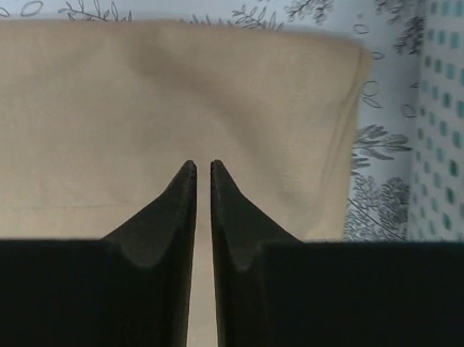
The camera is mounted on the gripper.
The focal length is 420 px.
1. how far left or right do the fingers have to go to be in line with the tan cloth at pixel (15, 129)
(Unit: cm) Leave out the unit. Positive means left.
8.9
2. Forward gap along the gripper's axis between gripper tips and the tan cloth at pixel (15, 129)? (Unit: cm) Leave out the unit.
4.0
